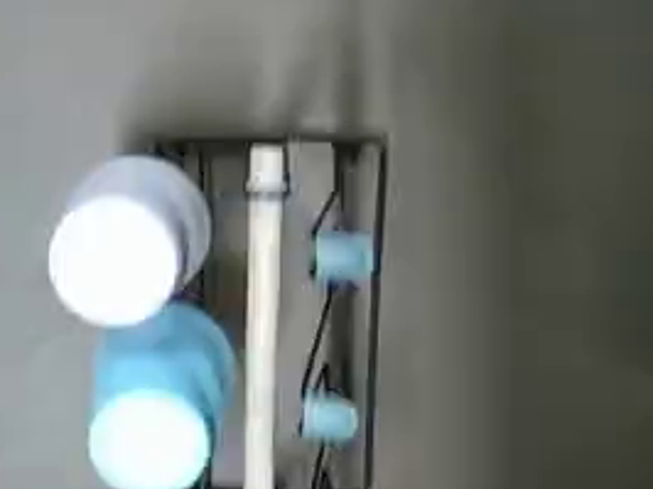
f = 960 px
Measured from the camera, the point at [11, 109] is 0.548 m away.
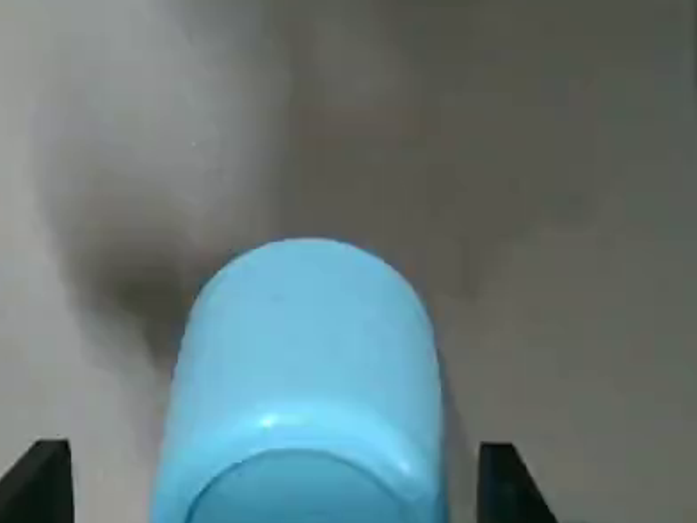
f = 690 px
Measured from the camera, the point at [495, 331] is 0.204 m away.
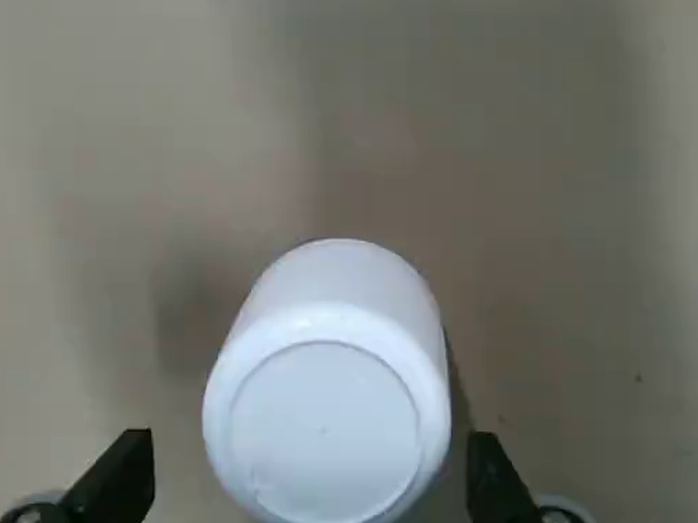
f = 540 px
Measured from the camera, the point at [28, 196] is 0.198 m away.
